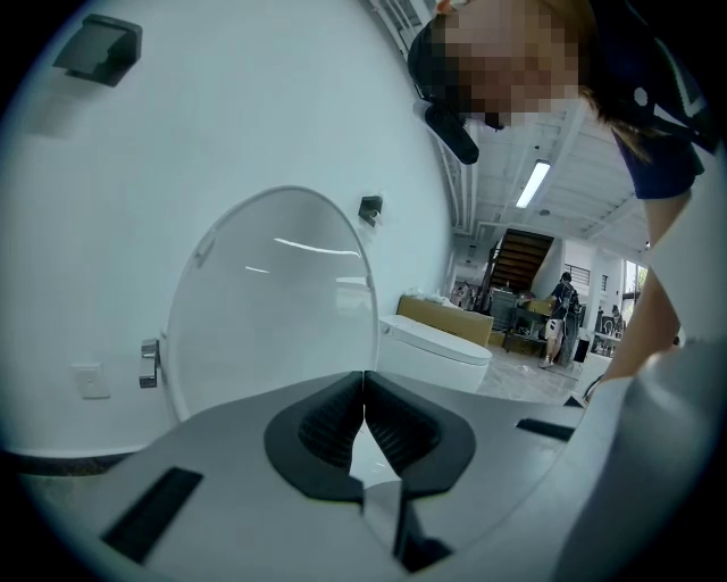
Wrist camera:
camera-to-point (490,229) distance	11.6 ft.
point (260,321) z-depth	0.7 ft.
point (417,279) z-depth	6.5 ft.
point (493,357) distance from viewpoint	7.7 ft.
depth to point (495,318)	10.6 ft.
point (287,316) camera range	0.8 ft.
